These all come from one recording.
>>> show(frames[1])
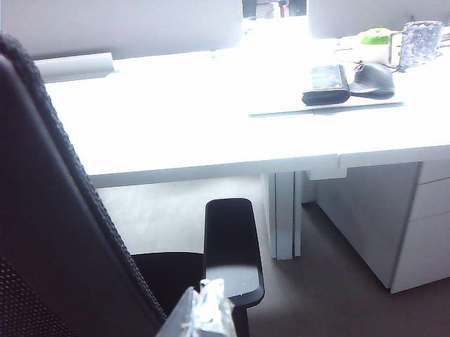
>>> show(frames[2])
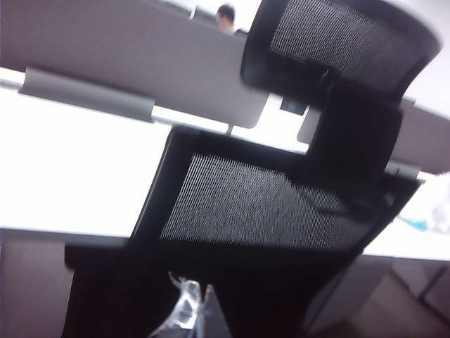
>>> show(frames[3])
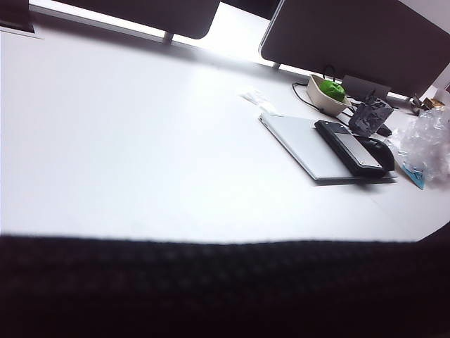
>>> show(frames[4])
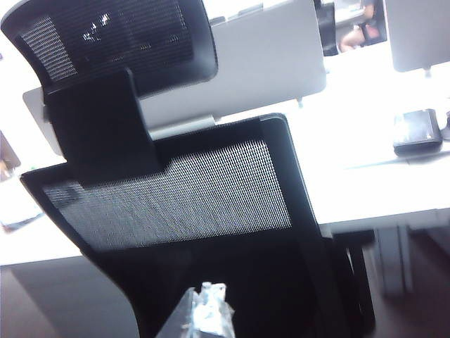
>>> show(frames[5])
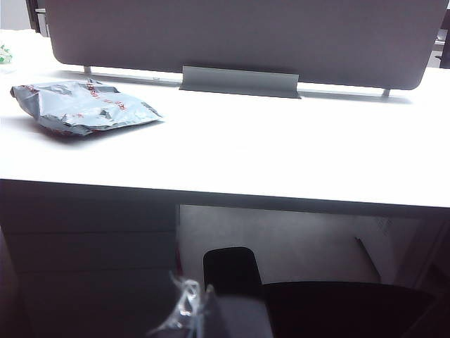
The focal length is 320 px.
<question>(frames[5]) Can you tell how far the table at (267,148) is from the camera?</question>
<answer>64.5cm</answer>
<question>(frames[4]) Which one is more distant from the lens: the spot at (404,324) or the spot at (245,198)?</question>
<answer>the spot at (404,324)</answer>
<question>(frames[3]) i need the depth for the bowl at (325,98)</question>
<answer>93.9cm</answer>
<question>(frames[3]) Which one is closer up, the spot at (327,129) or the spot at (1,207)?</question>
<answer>the spot at (1,207)</answer>
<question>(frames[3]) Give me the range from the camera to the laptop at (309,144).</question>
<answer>70.9cm</answer>
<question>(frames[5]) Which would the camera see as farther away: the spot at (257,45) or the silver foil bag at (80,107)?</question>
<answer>the spot at (257,45)</answer>
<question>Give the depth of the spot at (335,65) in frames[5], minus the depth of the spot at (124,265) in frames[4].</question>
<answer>43.6cm</answer>
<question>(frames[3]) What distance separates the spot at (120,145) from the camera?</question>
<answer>44.3cm</answer>
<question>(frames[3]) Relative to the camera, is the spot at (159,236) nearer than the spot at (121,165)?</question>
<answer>yes</answer>
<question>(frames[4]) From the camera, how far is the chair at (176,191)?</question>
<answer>47.8cm</answer>
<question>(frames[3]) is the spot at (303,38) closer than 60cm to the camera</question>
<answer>no</answer>
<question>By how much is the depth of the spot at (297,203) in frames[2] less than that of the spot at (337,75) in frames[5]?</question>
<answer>58.2cm</answer>
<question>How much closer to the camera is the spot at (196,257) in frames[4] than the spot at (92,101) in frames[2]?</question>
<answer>42.8cm</answer>
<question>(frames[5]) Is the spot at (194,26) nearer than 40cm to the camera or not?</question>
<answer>no</answer>
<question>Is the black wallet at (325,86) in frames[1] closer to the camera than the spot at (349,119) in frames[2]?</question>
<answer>no</answer>
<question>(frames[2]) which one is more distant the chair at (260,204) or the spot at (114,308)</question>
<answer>the spot at (114,308)</answer>
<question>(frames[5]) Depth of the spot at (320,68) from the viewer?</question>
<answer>106.1cm</answer>
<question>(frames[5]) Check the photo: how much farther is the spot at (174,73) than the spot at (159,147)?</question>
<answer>43.7cm</answer>
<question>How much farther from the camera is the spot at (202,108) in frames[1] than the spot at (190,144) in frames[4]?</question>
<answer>27.0cm</answer>
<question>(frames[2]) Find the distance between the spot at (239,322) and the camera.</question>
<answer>67.3cm</answer>
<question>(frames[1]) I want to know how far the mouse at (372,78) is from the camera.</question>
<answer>68.1cm</answer>
